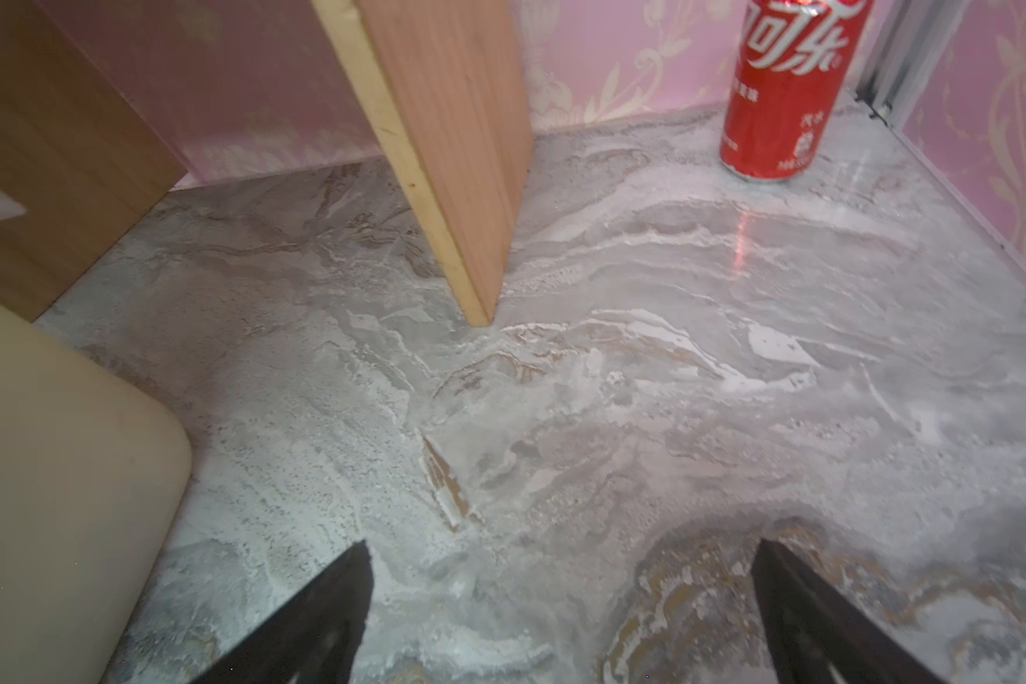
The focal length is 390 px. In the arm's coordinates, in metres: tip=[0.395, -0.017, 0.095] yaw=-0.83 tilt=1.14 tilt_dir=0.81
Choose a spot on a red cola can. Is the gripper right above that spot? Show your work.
Red cola can: at (787, 91)
Where the gripper would land: (588, 611)
Error right in the picture ≈ 0.136 m
Error up in the picture ≈ 0.243 m
Picture right, in the arm's axes = (cos(yaw), sin(yaw)) = (cos(-0.83), sin(-0.83)) = (0.675, -0.738)
Picture up, in the arm's axes = (-sin(yaw), cos(yaw)) = (0.738, 0.675)
Move = error right × picture right + error up × picture up = 0.136 × (0.675, -0.738) + 0.243 × (0.738, 0.675) = (0.271, 0.064) m
Target = tip + move = (0.395, -0.017) + (0.271, 0.064) = (0.666, 0.047) m
Distance to move = √(0.271² + 0.064²) = 0.278 m
Lined up (within 0.02 m)? 0.278 ≥ 0.02, so no
